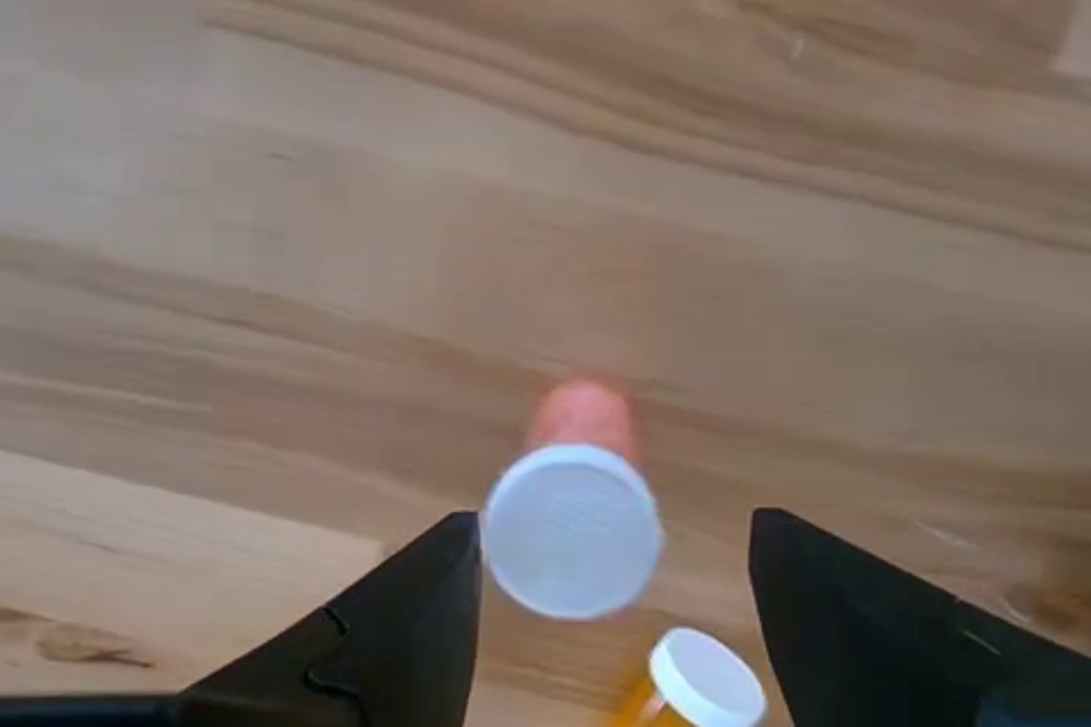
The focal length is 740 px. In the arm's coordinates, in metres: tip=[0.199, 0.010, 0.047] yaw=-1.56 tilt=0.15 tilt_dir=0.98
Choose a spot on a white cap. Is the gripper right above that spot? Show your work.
White cap: pixel (570, 515)
Going straight down, the gripper lands at: (628, 537)
Offset right in the image ≈ -0.008 m
Offset up in the image ≈ 0.004 m
Image right, in the arm's axes = (cos(yaw), sin(yaw)) = (cos(-1.56), sin(-1.56)) = (0.011, -1.000)
Image up, in the arm's axes = (-sin(yaw), cos(yaw)) = (1.000, 0.011)
Move = offset right × image right + offset up × image up = -0.008 × (0.011, -1.000) + 0.004 × (1.000, 0.011) = (0.004, 0.008) m
New position = tip + move = (0.199, 0.010) + (0.004, 0.008) = (0.203, 0.018) m
Distance to move = √(0.004² + 0.008²) = 0.009 m
Lined up (within 0.02 m)? 0.009 < 0.02, so yes
